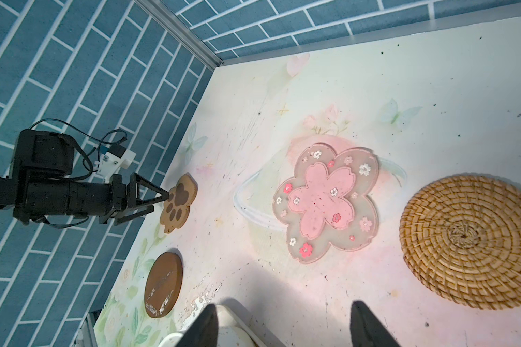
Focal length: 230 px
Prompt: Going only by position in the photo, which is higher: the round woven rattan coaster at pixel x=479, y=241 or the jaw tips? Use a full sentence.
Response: The round woven rattan coaster at pixel x=479, y=241 is higher in the photo.

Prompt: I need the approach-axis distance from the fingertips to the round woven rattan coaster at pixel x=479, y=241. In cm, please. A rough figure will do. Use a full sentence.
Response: Along the tool axis, the round woven rattan coaster at pixel x=479, y=241 sits beyond the tool tip by 10cm.

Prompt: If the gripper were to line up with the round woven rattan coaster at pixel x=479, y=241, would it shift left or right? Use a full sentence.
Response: With respect to the fingers, the round woven rattan coaster at pixel x=479, y=241 is located on the right.

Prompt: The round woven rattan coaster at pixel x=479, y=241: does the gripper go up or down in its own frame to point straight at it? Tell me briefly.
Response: It's down.

